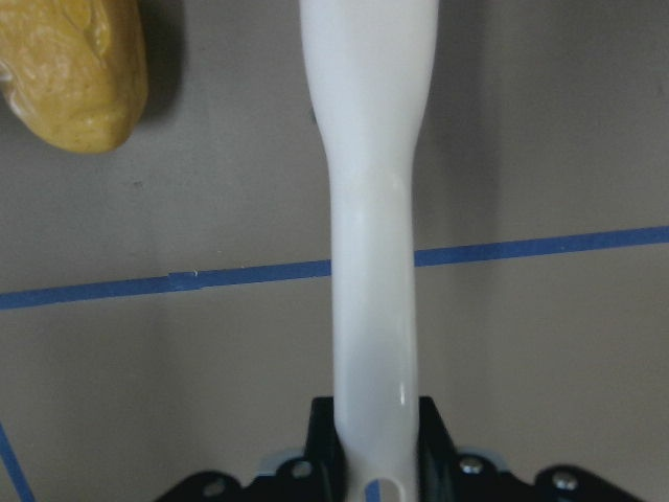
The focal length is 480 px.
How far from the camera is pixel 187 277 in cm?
27.7

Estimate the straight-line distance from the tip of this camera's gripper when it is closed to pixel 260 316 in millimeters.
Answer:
142

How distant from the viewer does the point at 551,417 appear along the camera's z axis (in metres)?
0.317

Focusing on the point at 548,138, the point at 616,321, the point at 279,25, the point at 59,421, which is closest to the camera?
the point at 279,25

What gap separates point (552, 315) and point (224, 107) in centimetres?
22.1

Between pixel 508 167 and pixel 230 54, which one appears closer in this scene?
pixel 230 54

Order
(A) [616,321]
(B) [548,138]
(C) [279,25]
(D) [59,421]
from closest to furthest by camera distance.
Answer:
(C) [279,25] → (B) [548,138] → (A) [616,321] → (D) [59,421]

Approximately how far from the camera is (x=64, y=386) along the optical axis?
30.5cm

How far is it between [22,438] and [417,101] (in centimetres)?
34.3

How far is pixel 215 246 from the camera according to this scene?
270 millimetres

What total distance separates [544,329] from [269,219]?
0.581 feet

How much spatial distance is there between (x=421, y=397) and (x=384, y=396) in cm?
3.4

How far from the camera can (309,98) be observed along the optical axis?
24.2cm

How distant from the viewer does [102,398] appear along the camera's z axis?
1.012ft

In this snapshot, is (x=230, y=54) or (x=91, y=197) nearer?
(x=230, y=54)

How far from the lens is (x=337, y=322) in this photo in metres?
0.132

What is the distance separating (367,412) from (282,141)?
0.529 ft

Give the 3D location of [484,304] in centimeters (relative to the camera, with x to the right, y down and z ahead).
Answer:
(8.5, 3.4, 28.5)

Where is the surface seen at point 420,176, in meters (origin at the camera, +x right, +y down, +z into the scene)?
(0.043, -0.038, 0.257)

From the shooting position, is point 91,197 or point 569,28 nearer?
point 569,28

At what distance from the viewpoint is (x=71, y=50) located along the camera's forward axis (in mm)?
183

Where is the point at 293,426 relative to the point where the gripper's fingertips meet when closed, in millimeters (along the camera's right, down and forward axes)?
(-42, 57, 158)

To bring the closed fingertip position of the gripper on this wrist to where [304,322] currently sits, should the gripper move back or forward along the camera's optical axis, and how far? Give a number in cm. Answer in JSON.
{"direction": "forward", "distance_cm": 12.9}

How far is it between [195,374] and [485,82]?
23.8 cm

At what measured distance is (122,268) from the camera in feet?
0.901

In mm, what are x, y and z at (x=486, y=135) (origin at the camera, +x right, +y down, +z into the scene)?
(75, -58, 250)

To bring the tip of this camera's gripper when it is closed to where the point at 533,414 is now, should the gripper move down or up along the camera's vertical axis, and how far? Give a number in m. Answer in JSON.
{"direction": "down", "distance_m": 0.049}
